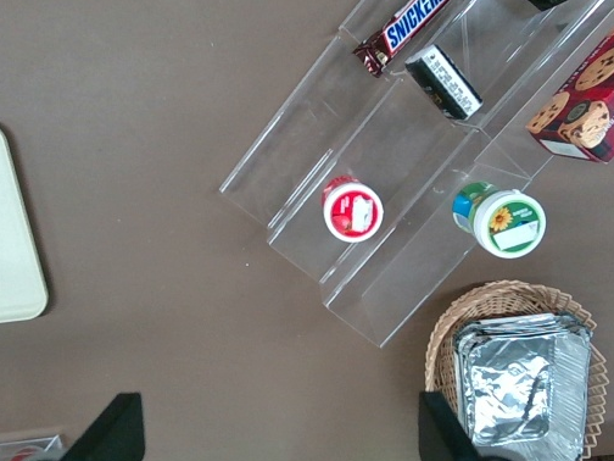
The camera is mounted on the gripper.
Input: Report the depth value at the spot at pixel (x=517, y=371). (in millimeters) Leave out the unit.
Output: 605
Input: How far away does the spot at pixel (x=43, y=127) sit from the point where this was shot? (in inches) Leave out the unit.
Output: 23
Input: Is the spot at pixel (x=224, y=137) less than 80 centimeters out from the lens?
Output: Yes
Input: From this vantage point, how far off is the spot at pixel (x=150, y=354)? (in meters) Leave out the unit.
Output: 0.65
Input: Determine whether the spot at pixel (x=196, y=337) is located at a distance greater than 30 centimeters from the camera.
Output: Yes
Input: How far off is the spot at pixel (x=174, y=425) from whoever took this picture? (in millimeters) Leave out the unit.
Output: 681
